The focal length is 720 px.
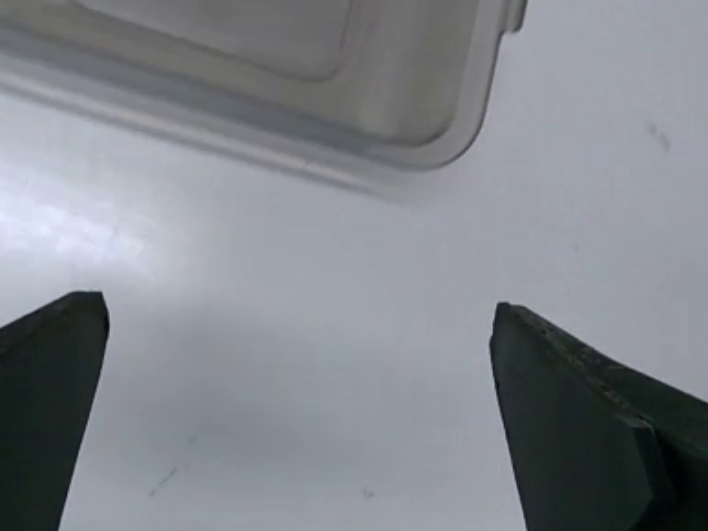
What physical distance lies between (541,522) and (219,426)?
33.5cm

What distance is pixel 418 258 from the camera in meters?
0.474

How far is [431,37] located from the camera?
466mm

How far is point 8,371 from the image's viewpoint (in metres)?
0.104

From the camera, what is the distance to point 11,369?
0.344 feet

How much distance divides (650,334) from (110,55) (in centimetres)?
41.9

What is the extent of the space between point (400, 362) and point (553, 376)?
1.186ft

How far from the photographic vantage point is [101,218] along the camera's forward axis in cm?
40.7

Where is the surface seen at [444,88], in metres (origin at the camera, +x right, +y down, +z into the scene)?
(0.052, -0.103, 0.416)

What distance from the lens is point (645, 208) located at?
536mm

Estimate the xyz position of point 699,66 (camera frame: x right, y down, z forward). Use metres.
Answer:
(0.268, -0.155, 0.557)

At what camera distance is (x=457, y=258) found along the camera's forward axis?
1.587 feet

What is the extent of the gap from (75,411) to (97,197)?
297 millimetres

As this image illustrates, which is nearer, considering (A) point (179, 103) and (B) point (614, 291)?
(A) point (179, 103)

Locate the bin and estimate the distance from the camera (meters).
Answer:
[214, 62], 0.430 meters

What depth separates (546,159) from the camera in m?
0.508

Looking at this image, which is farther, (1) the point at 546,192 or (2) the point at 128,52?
(1) the point at 546,192

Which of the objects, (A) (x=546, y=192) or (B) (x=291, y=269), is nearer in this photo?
(B) (x=291, y=269)
